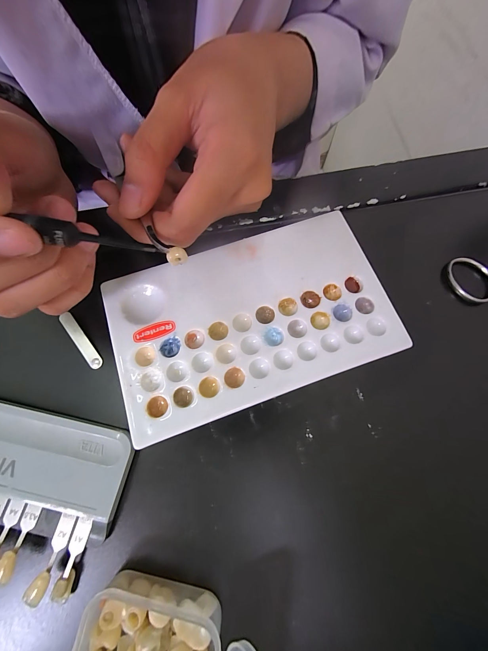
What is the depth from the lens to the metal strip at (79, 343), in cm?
14.1
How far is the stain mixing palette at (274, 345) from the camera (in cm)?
13.9
